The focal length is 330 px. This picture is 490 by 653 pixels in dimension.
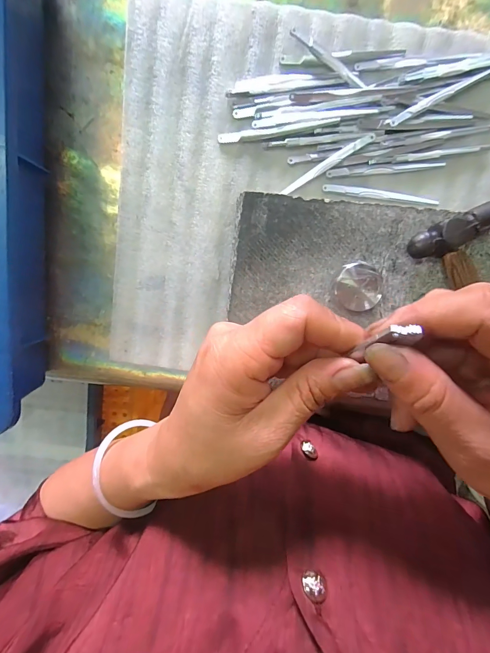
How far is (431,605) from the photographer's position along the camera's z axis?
0.539ft

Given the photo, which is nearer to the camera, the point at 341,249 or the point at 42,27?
the point at 341,249

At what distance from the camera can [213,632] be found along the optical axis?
0.162m

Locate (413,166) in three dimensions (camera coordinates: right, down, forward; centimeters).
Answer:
(14.7, -14.0, 29.3)

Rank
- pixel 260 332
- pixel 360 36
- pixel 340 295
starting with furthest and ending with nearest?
1. pixel 360 36
2. pixel 340 295
3. pixel 260 332

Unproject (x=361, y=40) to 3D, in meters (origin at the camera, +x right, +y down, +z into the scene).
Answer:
(0.098, -0.239, 0.279)

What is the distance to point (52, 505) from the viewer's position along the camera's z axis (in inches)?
10.07

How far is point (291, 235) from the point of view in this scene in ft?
0.827

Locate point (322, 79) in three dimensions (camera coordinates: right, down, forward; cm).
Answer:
(6.5, -20.7, 28.1)

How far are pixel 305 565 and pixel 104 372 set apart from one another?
242mm

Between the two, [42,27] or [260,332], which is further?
[42,27]

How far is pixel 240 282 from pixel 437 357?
0.471 feet

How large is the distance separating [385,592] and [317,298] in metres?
0.182

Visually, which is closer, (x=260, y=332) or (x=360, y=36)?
(x=260, y=332)

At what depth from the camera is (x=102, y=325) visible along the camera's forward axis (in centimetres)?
32.6

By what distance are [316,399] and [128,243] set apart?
9.45 inches

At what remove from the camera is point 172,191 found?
303 millimetres

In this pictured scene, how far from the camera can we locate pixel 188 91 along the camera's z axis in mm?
290

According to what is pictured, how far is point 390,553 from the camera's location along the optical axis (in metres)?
0.186

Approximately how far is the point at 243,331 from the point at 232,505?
129mm

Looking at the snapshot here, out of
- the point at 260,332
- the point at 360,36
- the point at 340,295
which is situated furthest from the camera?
the point at 360,36

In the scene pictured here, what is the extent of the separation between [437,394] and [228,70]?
0.306 metres

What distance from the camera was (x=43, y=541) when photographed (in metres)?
0.225
